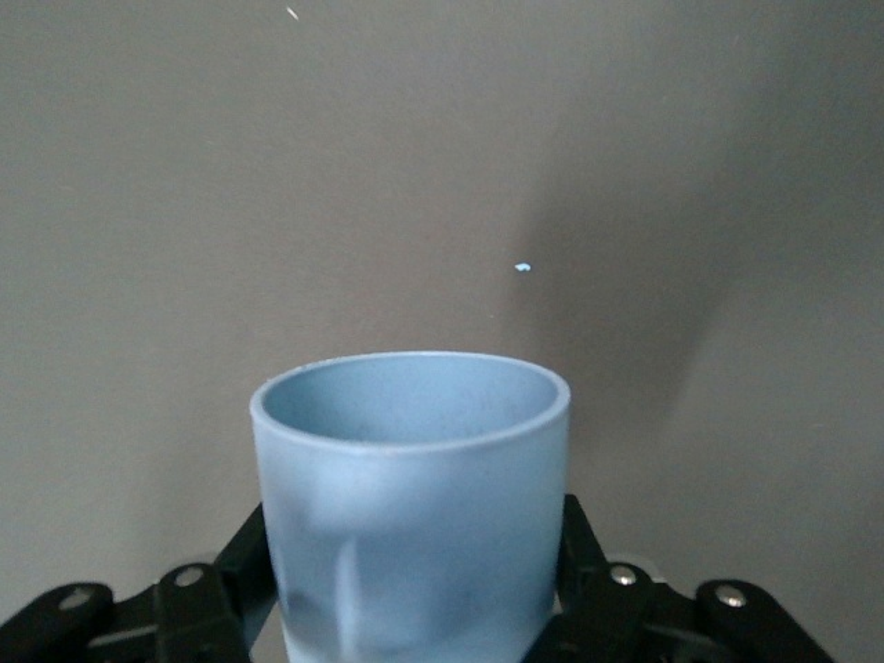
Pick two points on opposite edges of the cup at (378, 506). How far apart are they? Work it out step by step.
Real span ≈ 6.7 cm
Edges: (263, 506), (561, 506)
Span in the image = 561 - 263 = 298 px
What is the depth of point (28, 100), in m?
0.27
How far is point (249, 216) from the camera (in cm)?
26.9
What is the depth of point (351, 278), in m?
0.27
